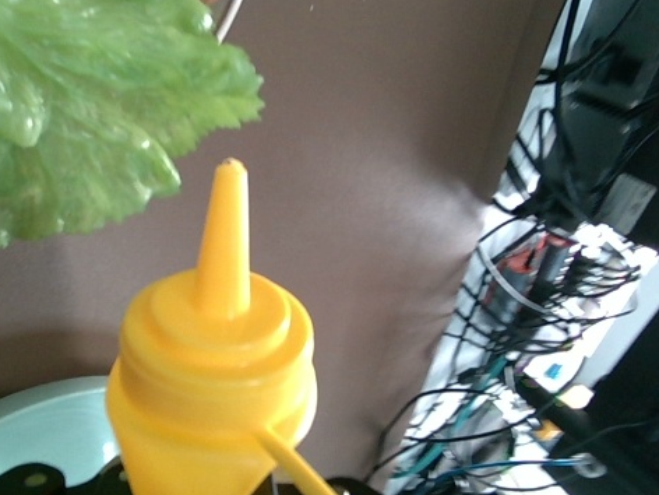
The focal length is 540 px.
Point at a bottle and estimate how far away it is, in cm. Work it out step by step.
Pixel: (211, 369)
Opposite edges: (124, 319), (304, 434)
Span in pixels = sqrt((304 - 124)^2 + (434 - 319)^2) = 214 px
Real span: about 4.2 cm
Depth = focal length * real span / span in pixels = 540 * 4.2 / 214 = 10.6 cm
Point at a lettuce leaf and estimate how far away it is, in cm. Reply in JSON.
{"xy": [34, 58], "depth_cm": 14.9}
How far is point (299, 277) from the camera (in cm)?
37.0
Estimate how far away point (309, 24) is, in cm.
25.9
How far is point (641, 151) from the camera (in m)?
0.437
